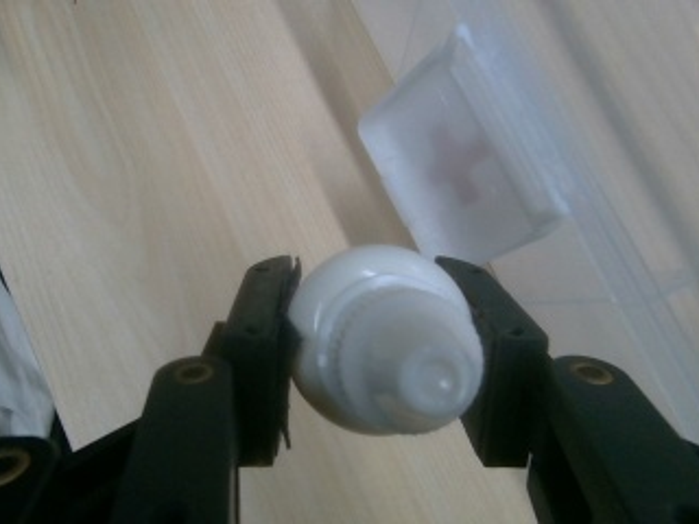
**Question:** Does the camera see the small white bottle at pixel (381,337) from a shorter distance than the point at (392,236)?
**Answer:** Yes

**Question:** Estimate how far the small white bottle at pixel (381,337) lies from the point at (643,232) in the physical scene. Measure in cm.
**Answer:** Just about 21.8 cm.

**Question:** Where along the depth axis is the point at (337,437), counting from the camera, in cm?
**Answer:** I'd say 22.0 cm.

**Question:** Camera distance of the point at (352,461), in cm?
**Answer:** I'd estimate 21.9 cm.

